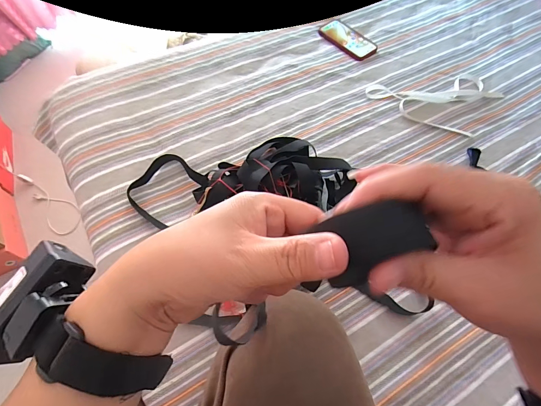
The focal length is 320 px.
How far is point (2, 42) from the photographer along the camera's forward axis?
4.799ft

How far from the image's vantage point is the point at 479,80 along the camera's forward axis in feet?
2.722

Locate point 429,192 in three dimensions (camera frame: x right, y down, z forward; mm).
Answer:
(72, -5, 145)

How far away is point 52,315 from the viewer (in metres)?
0.163

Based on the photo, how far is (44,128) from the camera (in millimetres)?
731

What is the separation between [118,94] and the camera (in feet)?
2.404

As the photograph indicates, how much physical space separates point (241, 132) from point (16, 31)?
1.552 meters

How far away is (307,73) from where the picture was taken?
825 mm

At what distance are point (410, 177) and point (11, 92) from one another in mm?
1918

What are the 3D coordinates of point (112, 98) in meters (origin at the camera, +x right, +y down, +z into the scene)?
(-0.366, -0.242, 0.724)

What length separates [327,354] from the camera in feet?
1.150

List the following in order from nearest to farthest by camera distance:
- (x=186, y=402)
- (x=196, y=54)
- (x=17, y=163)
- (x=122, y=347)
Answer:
(x=122, y=347), (x=186, y=402), (x=196, y=54), (x=17, y=163)

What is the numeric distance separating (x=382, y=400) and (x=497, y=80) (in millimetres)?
830

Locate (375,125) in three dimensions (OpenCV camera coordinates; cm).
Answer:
(24.3, -18.0, 73.9)

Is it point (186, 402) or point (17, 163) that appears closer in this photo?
point (186, 402)

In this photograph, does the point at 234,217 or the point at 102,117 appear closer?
the point at 234,217

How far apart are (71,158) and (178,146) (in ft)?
0.737

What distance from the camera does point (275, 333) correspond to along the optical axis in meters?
0.360

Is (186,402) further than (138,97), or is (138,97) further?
(138,97)

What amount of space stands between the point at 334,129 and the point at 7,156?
51.98 inches

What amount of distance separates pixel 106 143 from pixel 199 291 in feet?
2.071

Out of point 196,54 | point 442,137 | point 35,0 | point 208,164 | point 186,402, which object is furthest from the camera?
point 35,0

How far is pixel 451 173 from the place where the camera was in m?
0.142
